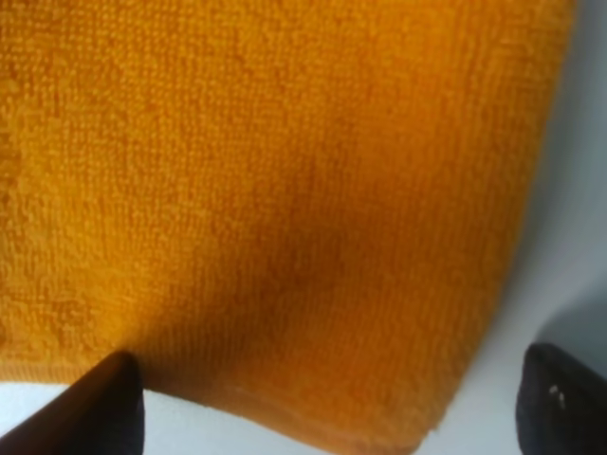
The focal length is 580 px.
**Question:** Check which of the spot at (468, 424) and the spot at (427, 284) is farther from the camera.
[A] the spot at (427, 284) [B] the spot at (468, 424)
**Answer:** [B]

**Question:** From this vantage point, how far off is the spot at (362, 403)?
[A] 5.9 centimetres [B] 1.7 centimetres [C] 11.1 centimetres [D] 3.1 centimetres
**Answer:** [C]

**Question:** How far is the spot at (564, 320) to the spot at (23, 233)?
[A] 10.6 centimetres [B] 5.4 centimetres
**Answer:** [A]

**Question:** How far away does the spot at (23, 233) sit from the point where this was shot?
[A] 5.6 centimetres [B] 10.9 centimetres
**Answer:** [B]

**Question:** Determine whether the spot at (564, 320) is positioned at a distance of less than 16 centimetres from the camera.
[A] No [B] Yes
**Answer:** [B]

**Question:** Give me the depth of the spot at (177, 212).
[A] 4.8 centimetres [B] 2.2 centimetres [C] 1.0 centimetres [D] 10.6 centimetres
**Answer:** [D]

**Question:** what is distance between the spot at (468, 424) and the spot at (257, 254)
[A] 6.1 centimetres [B] 11.3 centimetres
**Answer:** [A]

**Question:** depth from camera for the spot at (257, 254)
[A] 10.7 centimetres [B] 46.9 centimetres [C] 22.4 centimetres
**Answer:** [A]

